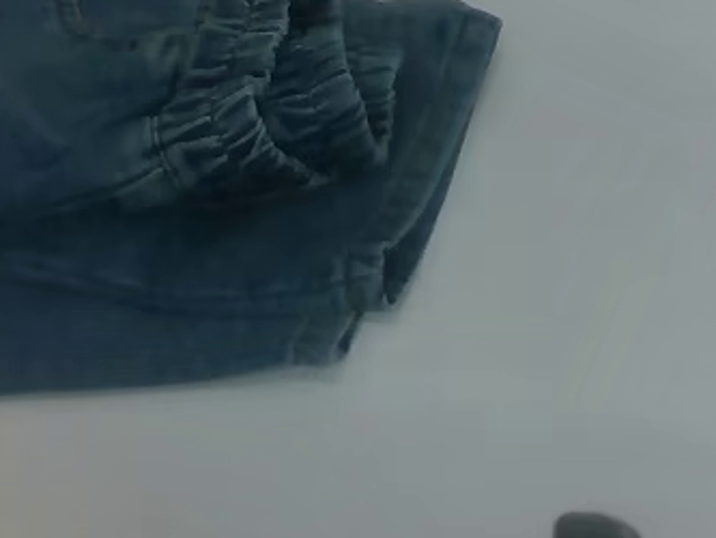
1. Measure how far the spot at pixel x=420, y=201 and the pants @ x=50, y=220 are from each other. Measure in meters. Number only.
0.158
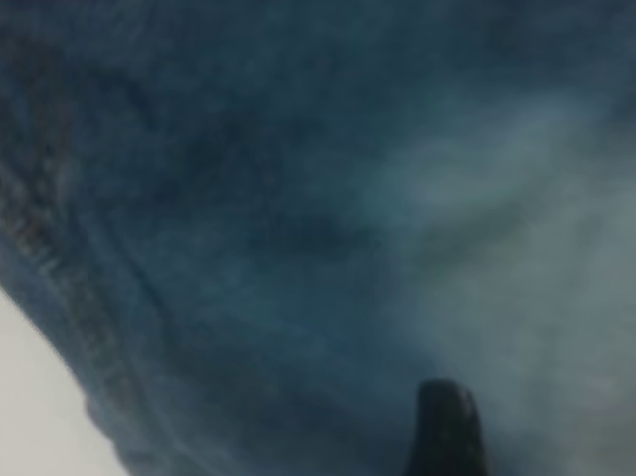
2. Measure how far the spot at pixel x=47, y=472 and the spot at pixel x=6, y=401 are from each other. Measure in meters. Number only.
0.032
